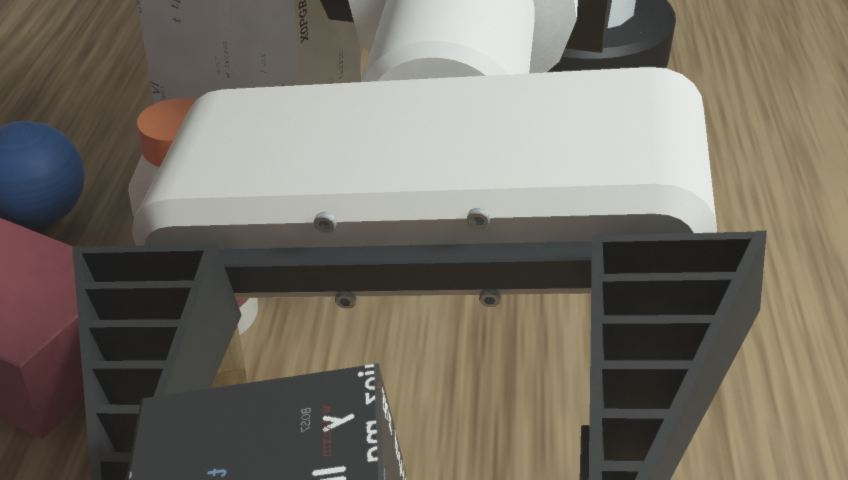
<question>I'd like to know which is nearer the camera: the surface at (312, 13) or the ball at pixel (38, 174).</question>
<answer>the surface at (312, 13)</answer>
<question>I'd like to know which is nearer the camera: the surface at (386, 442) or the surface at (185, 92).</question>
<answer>the surface at (386, 442)</answer>
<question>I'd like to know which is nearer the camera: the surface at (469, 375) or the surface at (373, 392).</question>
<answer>the surface at (373, 392)</answer>
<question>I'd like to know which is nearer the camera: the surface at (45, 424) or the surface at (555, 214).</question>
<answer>the surface at (555, 214)</answer>
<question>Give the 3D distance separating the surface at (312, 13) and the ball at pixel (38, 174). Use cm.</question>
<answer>16.3 cm</answer>
